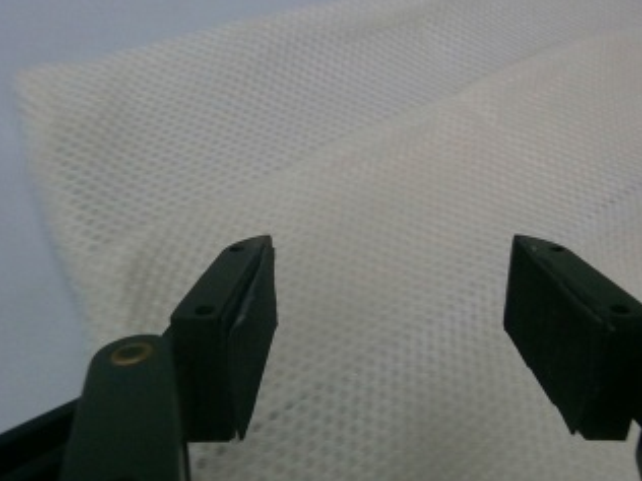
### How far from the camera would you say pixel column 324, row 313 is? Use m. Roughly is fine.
0.17 m

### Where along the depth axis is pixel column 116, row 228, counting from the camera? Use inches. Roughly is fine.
7 in

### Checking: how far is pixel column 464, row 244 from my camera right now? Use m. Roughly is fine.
0.19 m

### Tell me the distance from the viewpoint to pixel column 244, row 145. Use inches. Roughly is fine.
8 in

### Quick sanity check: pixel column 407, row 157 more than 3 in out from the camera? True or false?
true

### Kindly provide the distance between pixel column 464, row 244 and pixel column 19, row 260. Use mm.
173 mm

